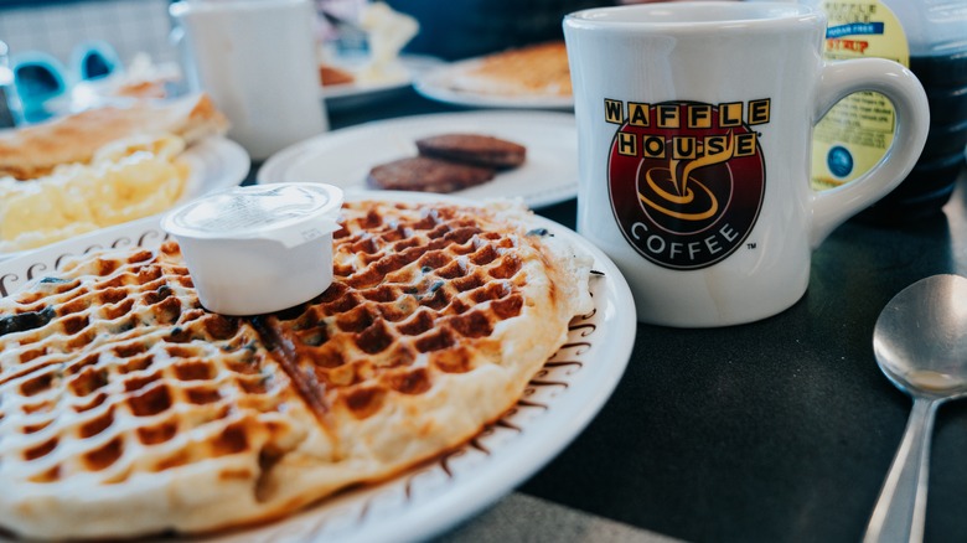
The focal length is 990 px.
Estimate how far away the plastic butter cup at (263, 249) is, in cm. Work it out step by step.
Edge pixels: (162, 227), (339, 227)
Physical size ≈ 5.4 cm
Apparent size = 339 − 162 = 177 px
Distance = focal length × physical size / apparent size = 990 × 5.4 / 177 = 30.2 cm
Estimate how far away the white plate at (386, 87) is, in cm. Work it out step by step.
Edge pixels: (325, 87), (434, 66)
Physical size ≈ 8.5 cm
Apparent size = √((434 − 325)² + (87 − 66)²) = 111 px
Distance = focal length × physical size / apparent size = 990 × 8.5 / 111 = 75.8 cm
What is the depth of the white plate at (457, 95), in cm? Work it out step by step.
Edge pixels: (416, 92), (572, 97)
Physical size ≈ 11.0 cm
Apparent size = √((572 − 416)² + (97 − 92)²) = 156 px
Distance = focal length × physical size / apparent size = 990 × 11.0 / 156 = 69.8 cm
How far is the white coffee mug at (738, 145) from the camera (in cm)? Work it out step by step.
Edge pixels: (577, 140), (927, 140)
Physical size ≈ 11.2 cm
Apparent size = 927 − 577 = 350 px
Distance = focal length × physical size / apparent size = 990 × 11.2 / 350 = 31.7 cm
